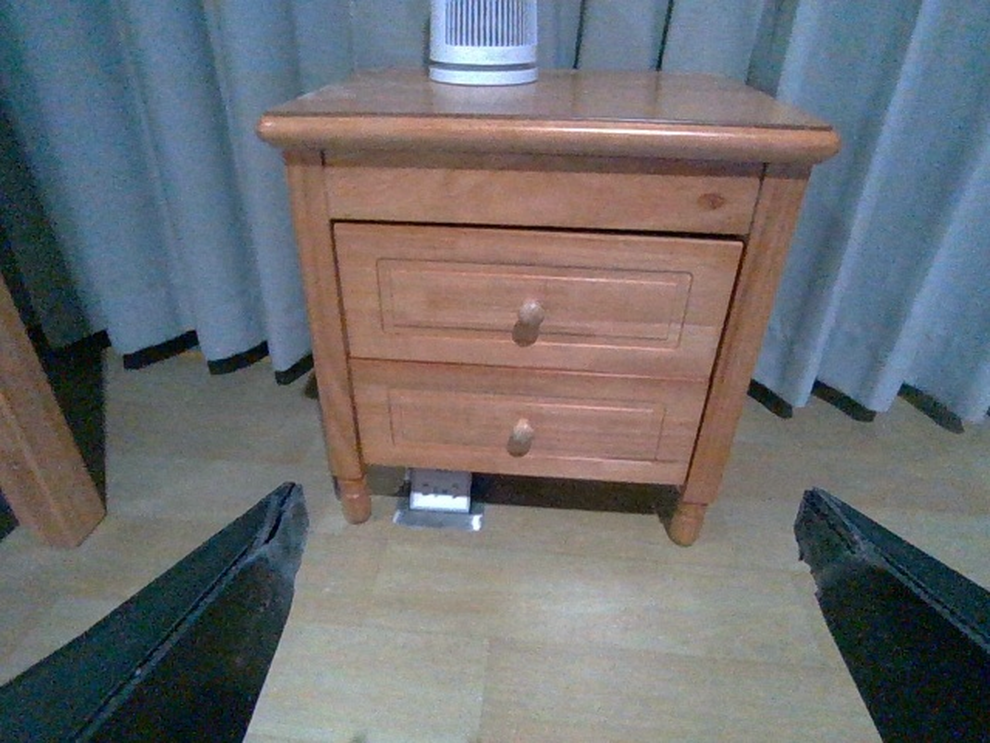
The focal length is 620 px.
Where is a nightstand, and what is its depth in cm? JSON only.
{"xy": [548, 130], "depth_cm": 46.2}
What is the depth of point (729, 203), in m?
0.500
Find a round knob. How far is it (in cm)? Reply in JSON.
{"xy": [529, 321], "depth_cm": 56.4}
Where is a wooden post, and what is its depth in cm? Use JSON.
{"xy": [40, 451], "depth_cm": 64.6}
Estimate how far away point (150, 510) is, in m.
0.786
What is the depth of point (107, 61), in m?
0.785
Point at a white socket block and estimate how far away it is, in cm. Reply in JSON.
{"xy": [441, 494], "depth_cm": 78.9}
